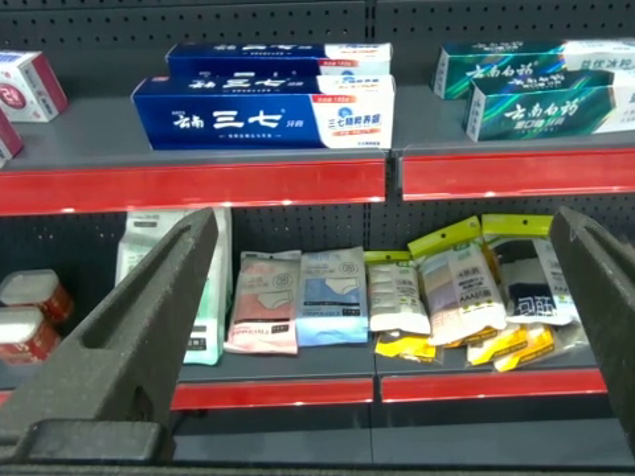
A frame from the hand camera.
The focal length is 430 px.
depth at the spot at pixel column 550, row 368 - 74.3 centimeters
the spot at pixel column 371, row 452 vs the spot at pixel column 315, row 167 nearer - the spot at pixel column 315, row 167
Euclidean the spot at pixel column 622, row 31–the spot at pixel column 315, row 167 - 53.6 centimeters
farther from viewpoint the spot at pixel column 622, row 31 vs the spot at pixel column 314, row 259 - the spot at pixel column 314, row 259
